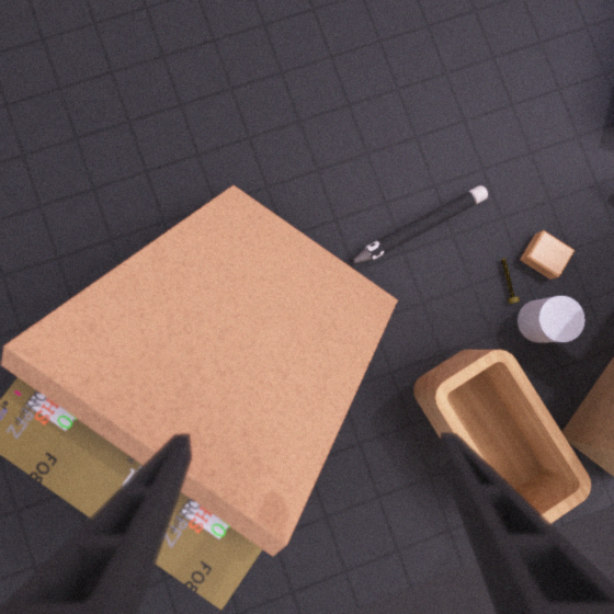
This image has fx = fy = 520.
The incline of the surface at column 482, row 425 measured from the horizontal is 0°.
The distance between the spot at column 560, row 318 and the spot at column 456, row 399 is 0.07 metres.
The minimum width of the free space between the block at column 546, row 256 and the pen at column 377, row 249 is 0.03 metres.
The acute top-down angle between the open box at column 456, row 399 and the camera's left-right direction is 58°.
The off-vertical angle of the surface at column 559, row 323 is 90°.
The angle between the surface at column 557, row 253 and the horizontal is 0°.
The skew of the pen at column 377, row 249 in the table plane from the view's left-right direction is 29°.
